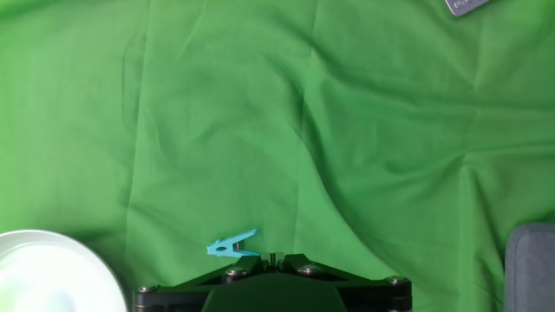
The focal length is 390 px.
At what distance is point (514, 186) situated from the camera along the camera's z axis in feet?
1.404

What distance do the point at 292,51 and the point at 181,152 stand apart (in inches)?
6.40

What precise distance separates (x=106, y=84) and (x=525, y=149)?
460 millimetres

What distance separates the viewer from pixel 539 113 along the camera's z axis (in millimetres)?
430

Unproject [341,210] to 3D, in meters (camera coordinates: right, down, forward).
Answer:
(0.066, 0.063, 0.425)

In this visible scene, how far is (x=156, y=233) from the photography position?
422 millimetres

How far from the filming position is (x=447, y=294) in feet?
1.398

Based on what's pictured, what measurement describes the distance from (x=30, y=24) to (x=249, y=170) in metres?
0.284

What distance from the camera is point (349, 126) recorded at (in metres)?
0.426

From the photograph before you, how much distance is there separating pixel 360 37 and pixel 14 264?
442 millimetres

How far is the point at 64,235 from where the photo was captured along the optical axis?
0.421 m

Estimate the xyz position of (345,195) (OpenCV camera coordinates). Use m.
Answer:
(0.071, 0.047, 0.426)

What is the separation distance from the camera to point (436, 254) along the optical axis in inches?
16.79

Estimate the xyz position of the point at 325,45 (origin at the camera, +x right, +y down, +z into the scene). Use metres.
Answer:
(0.050, -0.117, 0.427)

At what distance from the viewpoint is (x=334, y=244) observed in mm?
424

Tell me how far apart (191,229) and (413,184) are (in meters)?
0.246

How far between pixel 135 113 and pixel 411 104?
29.9 cm

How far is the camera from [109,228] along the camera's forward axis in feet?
1.384
